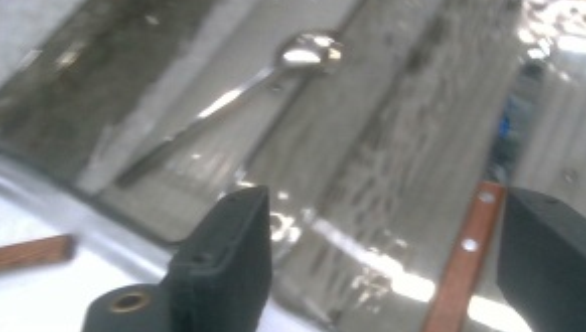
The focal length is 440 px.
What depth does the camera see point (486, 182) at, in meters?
0.220 meters.

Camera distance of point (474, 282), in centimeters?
That's 19.6 centimeters.

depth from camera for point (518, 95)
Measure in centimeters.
The camera is 24.7 centimeters from point (518, 95).

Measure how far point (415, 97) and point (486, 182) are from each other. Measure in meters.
Roughly 0.062 meters.

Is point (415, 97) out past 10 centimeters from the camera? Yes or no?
yes

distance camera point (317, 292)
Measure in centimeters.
Roughly 18.0 centimeters.

